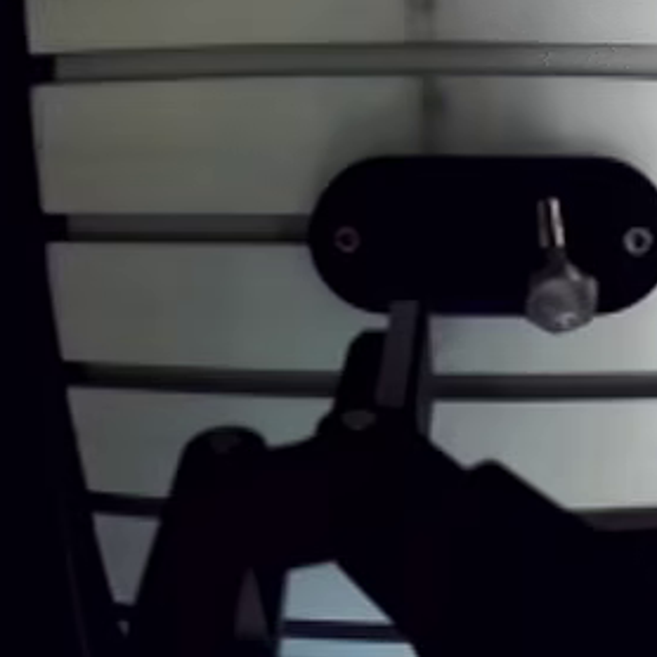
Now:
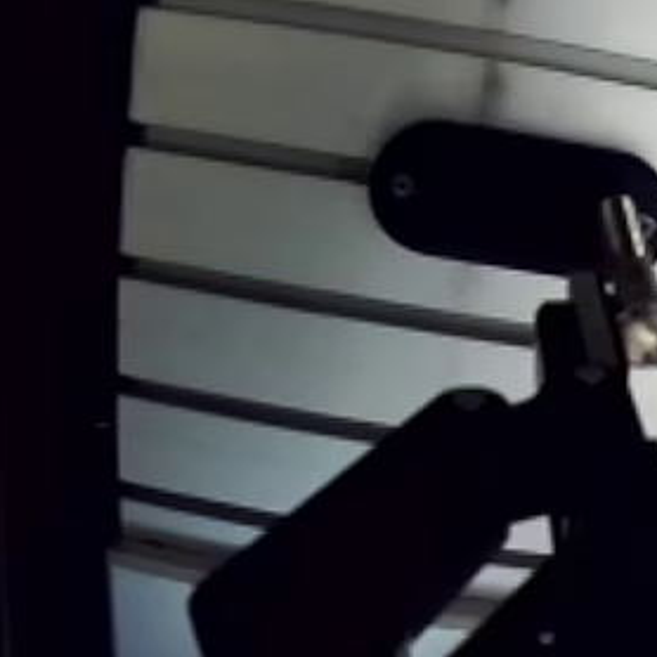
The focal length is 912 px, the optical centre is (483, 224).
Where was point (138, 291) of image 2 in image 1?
[89, 399]
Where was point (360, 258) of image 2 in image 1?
[319, 329]
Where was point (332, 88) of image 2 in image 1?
[252, 141]
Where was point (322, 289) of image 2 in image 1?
[286, 368]
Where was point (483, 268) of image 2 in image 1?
[453, 319]
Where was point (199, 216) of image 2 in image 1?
[136, 307]
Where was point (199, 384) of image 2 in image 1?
hidden
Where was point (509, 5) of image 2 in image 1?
[435, 10]
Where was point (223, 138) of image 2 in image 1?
[147, 216]
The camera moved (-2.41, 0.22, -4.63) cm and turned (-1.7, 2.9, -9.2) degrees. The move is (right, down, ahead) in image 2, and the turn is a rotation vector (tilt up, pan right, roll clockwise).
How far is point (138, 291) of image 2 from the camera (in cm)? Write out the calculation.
Match in image 1: (89, 399)
Lens distortion: too large to triangulate
Estimated depth ≈ 32.0 cm
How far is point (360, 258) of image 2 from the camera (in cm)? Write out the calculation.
Match in image 1: (319, 329)
Lens distortion: small
Without the rotation = (319, 329) rotated by (1.7, -2.9, 9.2) degrees = (259, 271)
Shift in x = 259 − 360 = -101 px
Pixels from centre = 259 − 483 = -224 px
Depth = (focal length × move right − pixels from centre × move ahead) ÷ shift = (912 × (-2.41) − (-224) × (-4.63)) ÷ (-101) = (-2197.92 − 1037.12) ÷ (-101) = -3235.04 ÷ (-101) = 32.0 cm
